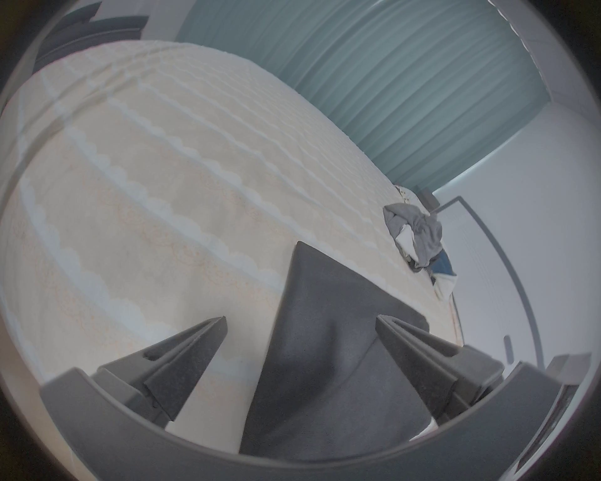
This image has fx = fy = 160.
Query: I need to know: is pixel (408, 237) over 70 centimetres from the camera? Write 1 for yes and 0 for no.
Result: 0
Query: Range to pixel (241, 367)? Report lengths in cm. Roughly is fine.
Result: 9
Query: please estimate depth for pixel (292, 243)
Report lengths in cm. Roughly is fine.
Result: 18
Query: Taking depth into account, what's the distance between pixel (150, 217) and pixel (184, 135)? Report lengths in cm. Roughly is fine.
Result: 12
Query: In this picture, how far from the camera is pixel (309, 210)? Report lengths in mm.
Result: 228
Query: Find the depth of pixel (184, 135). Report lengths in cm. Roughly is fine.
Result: 15
